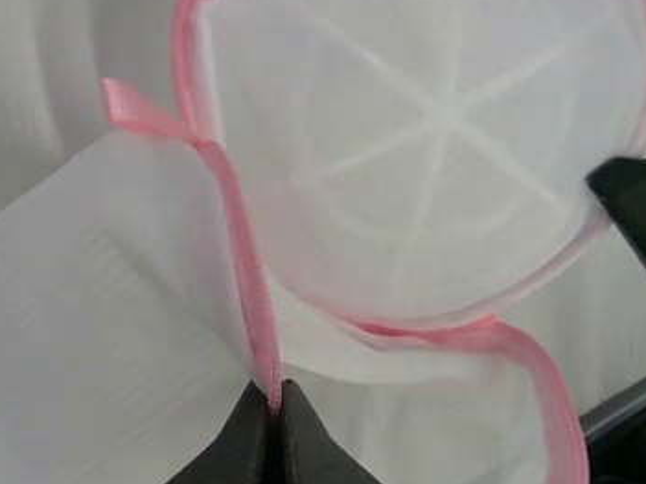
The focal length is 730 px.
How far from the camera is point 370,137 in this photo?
0.231 meters

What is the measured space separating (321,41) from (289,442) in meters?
0.146

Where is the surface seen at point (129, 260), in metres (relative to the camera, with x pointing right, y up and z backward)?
(-0.059, -0.006, -0.220)

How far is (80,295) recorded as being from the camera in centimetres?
22.2

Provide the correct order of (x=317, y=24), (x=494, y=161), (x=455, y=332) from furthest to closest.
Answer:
(x=455, y=332) → (x=494, y=161) → (x=317, y=24)

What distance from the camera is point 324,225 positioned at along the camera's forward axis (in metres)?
0.232

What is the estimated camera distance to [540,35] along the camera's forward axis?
9.38 inches

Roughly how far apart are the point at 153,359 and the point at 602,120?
170mm

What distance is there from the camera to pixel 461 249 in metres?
0.249

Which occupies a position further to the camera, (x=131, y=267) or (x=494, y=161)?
(x=494, y=161)

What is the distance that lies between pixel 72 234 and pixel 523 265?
0.499ft

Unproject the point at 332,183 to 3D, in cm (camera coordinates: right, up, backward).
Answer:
(0.3, 1.8, -23.0)

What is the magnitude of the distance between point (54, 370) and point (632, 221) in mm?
202

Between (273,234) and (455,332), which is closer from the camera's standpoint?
(273,234)

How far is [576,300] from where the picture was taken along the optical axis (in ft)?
1.404

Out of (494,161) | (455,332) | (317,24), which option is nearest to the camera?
(317,24)

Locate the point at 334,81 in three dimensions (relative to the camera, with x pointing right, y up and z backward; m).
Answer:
(0.003, 0.048, -0.225)

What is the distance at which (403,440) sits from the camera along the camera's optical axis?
0.334 m

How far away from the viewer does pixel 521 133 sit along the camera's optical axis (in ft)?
0.805

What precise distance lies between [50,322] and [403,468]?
0.190 meters

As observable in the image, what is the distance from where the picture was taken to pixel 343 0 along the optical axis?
22.0 cm

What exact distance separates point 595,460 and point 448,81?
31.5 centimetres
